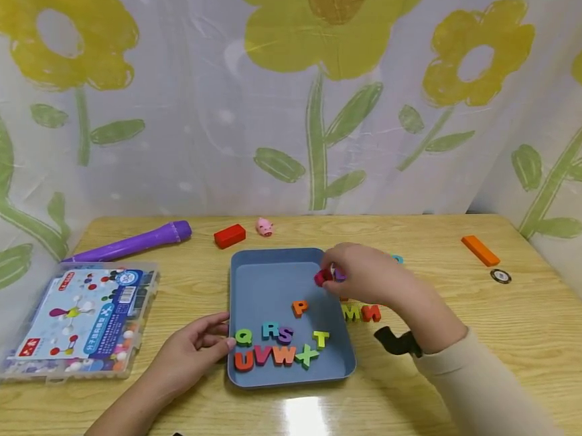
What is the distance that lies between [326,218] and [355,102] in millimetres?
314

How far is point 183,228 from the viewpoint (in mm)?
677

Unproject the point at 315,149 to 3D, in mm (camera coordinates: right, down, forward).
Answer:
(47, -147, 628)

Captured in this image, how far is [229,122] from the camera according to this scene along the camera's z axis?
0.560 metres

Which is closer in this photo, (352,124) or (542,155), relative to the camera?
(352,124)

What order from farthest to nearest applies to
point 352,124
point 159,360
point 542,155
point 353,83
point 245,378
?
1. point 542,155
2. point 352,124
3. point 353,83
4. point 245,378
5. point 159,360

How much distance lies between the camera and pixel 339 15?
1.476 feet

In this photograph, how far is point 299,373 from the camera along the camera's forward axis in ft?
1.610

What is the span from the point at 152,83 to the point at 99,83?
74mm

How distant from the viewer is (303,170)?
2.187 feet

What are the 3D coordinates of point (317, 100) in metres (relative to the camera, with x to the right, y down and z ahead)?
(0.044, -0.216, 0.542)

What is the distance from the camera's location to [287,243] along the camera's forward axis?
0.707m

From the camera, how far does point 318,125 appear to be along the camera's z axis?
58.4 cm

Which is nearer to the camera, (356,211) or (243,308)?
(243,308)

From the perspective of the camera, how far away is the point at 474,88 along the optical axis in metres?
0.571

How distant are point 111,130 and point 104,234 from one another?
10.45 inches

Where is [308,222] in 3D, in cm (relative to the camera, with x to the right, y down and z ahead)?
(4.2, 1.3, 76.8)

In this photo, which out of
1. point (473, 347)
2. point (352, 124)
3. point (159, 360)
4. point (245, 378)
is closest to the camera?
point (473, 347)

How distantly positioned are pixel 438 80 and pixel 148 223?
2.171 feet

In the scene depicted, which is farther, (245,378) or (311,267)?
(311,267)

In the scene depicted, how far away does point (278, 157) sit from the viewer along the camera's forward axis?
626 mm

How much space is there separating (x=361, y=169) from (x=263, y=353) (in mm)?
446

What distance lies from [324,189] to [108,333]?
19.75 inches
